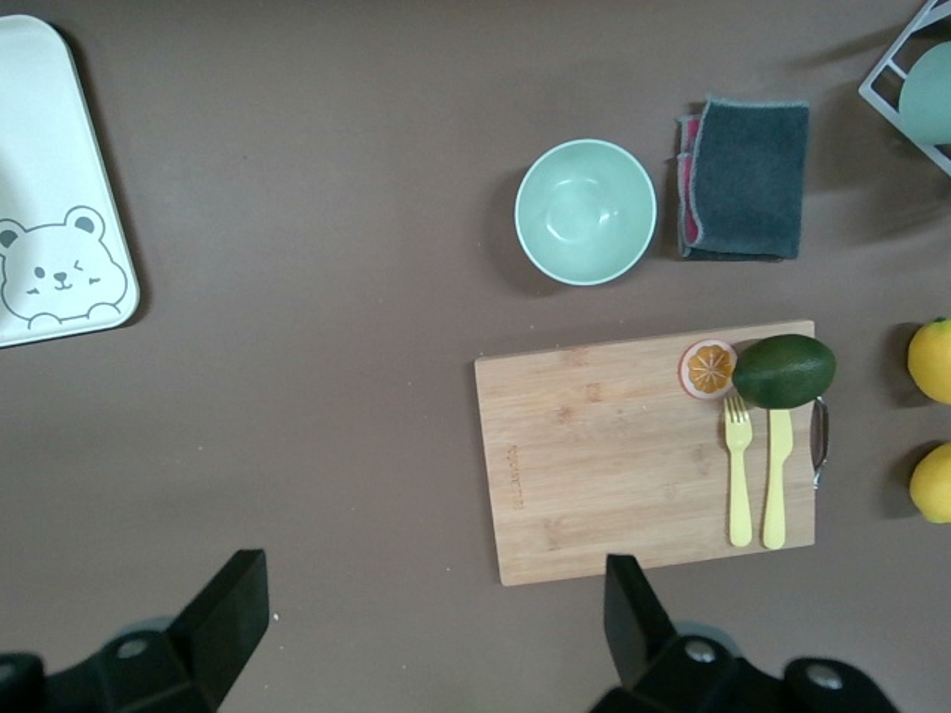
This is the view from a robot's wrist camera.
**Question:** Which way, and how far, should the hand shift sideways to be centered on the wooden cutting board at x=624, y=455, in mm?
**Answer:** 158 millimeters to the right

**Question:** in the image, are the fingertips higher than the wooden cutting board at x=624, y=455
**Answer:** no

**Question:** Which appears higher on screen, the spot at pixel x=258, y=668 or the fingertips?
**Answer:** the fingertips

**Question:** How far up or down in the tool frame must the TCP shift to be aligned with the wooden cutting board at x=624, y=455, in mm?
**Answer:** 81 millimeters down

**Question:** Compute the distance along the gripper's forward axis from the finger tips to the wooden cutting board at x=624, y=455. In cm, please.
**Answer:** 39.3 centimeters

